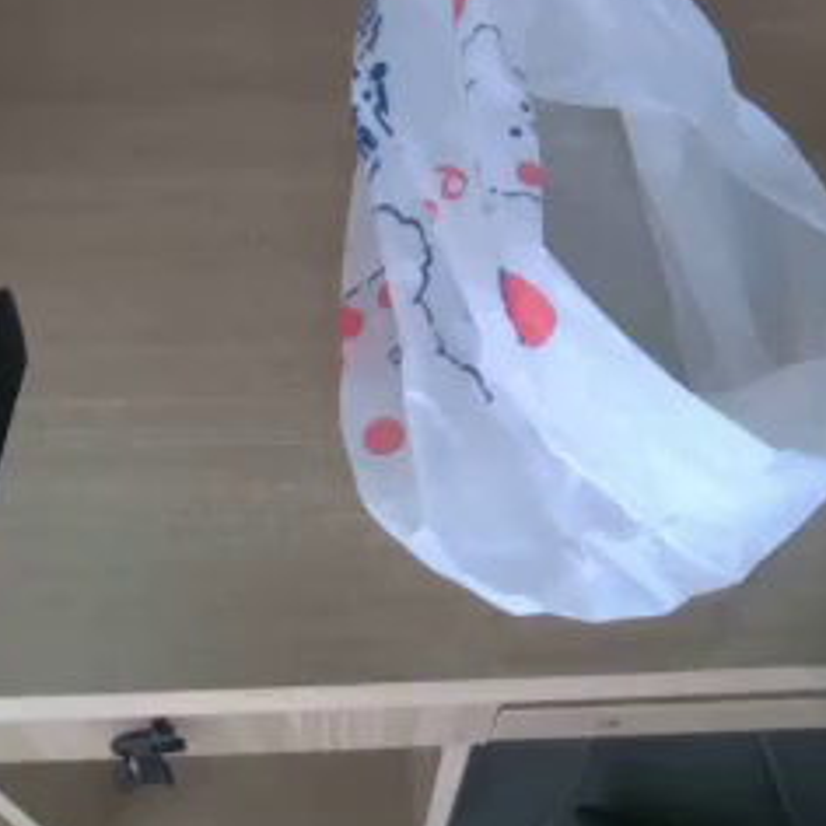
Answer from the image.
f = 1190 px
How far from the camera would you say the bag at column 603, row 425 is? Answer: 38.8cm
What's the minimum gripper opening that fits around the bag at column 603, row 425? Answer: 26.3cm
